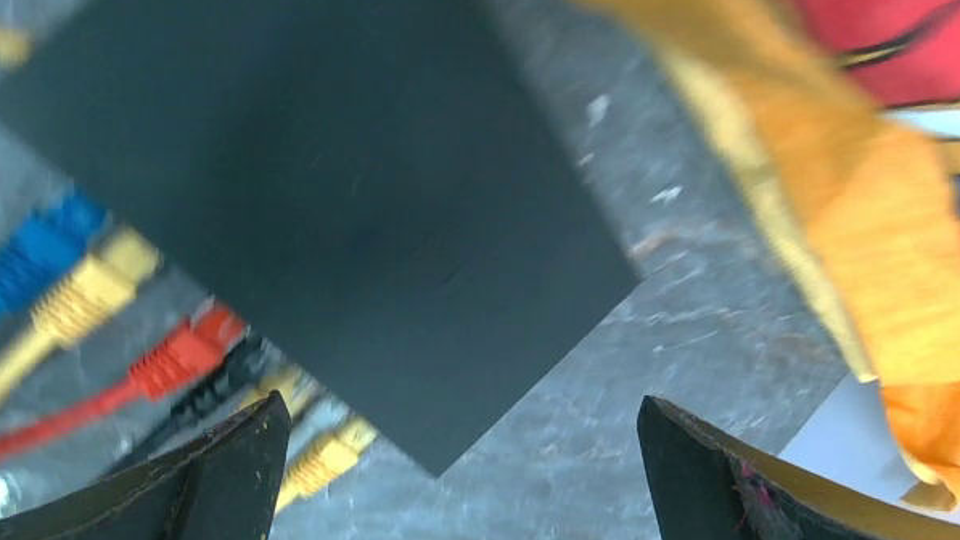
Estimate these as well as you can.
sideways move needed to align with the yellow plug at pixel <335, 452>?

Left by 4.1 cm.

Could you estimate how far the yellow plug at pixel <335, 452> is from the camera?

20.2 cm.

